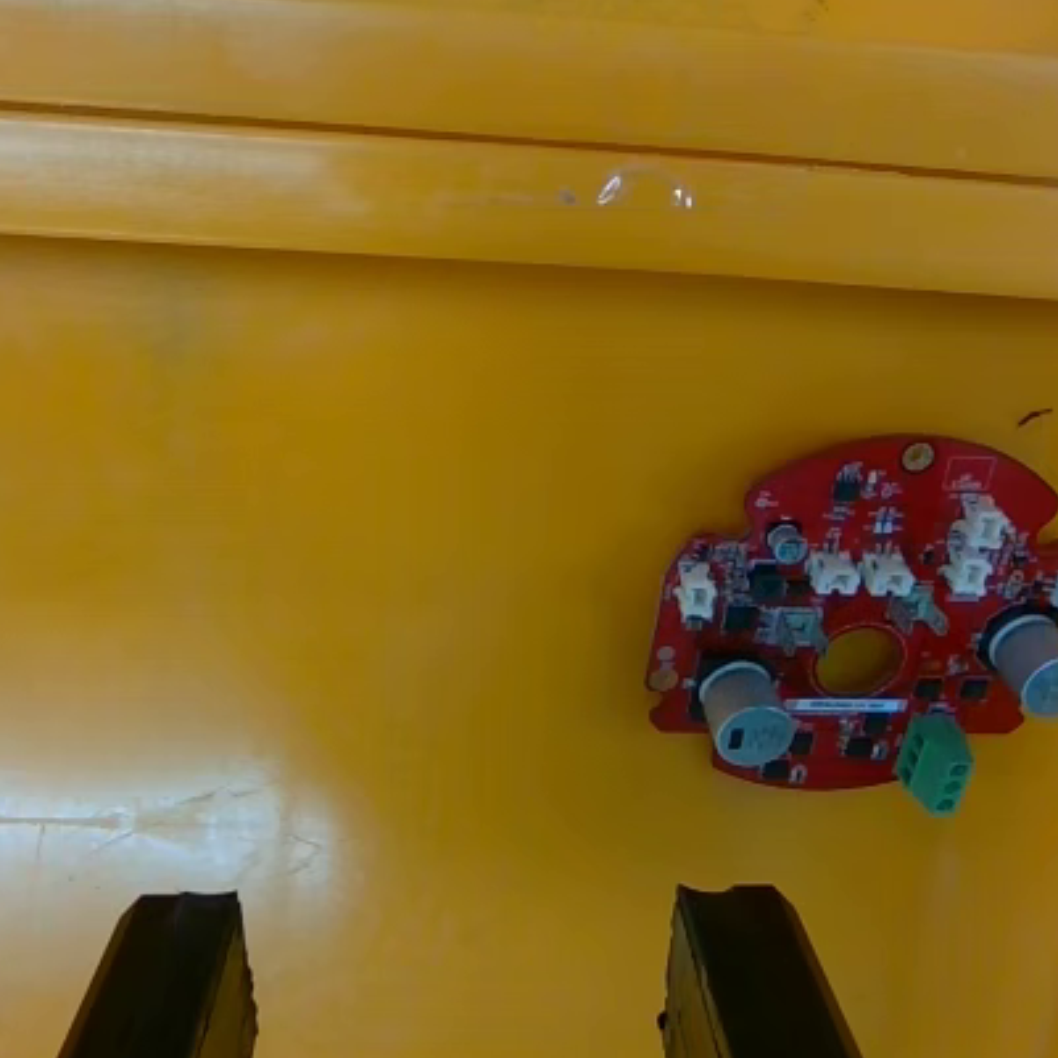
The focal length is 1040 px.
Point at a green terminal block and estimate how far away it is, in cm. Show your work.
Pixel: (932, 761)
Edges: (918, 799), (953, 722)
Apparent size = √((953 - 918)² + (799 - 722)²) = 85 px
True size ≈ 1.9 cm
Depth = focal length × true size / apparent size = 1040 × 1.9 / 85 = 23.2 cm
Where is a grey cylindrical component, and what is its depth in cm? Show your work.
Pixel: (742, 713)
Edges: (718, 667), (768, 760)
Apparent size = √((768 - 718)² + (760 - 667)²) = 106 px
True size ≈ 2.1 cm
Depth = focal length × true size / apparent size = 1040 × 2.1 / 106 = 20.6 cm
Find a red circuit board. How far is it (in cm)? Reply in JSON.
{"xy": [911, 497], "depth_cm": 20.6}
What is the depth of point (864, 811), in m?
0.24
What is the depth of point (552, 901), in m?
0.24
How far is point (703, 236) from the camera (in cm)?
13.5
